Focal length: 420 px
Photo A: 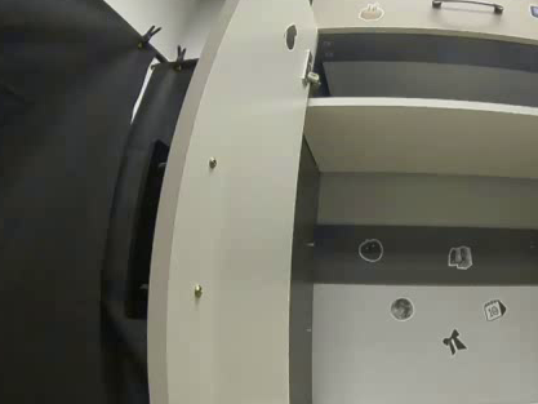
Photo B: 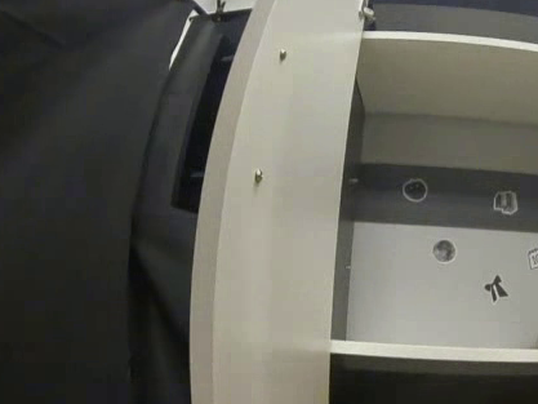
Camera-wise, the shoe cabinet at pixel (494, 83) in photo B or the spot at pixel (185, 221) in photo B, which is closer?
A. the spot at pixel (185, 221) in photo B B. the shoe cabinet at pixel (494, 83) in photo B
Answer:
B
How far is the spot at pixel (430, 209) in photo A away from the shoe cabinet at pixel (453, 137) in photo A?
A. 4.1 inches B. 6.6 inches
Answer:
B
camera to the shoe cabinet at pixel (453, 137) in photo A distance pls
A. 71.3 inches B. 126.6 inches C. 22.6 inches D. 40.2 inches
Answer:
C
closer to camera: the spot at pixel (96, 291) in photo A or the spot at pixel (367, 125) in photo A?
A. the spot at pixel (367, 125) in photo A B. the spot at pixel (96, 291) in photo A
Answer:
A
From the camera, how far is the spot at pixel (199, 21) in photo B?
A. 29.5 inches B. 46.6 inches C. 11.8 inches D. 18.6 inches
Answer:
B
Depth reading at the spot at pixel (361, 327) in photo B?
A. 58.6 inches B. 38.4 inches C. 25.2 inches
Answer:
C
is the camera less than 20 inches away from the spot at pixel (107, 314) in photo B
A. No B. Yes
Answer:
A
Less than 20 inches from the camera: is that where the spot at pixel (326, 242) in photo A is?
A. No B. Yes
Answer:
A
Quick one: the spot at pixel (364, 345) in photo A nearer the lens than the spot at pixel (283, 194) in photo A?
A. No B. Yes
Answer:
A
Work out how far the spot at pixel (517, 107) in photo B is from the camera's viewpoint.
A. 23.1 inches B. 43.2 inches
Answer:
A
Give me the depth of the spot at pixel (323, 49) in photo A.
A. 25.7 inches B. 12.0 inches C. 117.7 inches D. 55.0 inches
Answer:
A
